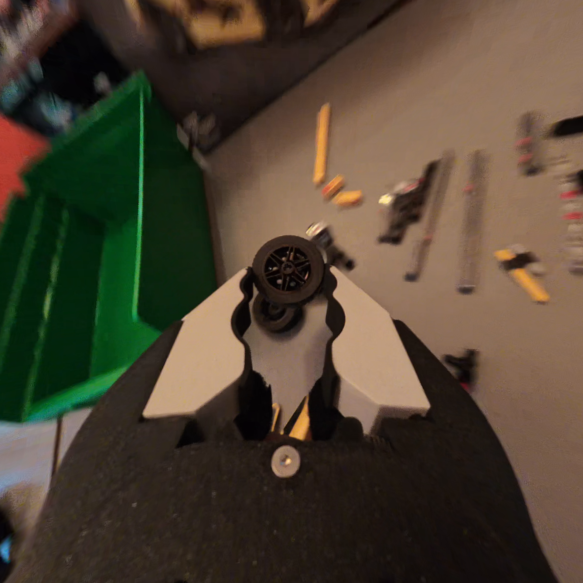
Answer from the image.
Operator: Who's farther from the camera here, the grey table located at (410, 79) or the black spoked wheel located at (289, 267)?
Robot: the grey table
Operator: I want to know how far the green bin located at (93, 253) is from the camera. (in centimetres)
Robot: 34.8 centimetres
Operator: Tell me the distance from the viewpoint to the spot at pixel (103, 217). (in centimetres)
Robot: 37.5 centimetres
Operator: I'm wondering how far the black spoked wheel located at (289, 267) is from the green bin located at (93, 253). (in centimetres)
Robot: 34.9 centimetres
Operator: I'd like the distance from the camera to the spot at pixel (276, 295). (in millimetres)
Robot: 137 millimetres
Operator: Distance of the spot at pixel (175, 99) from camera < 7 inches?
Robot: no
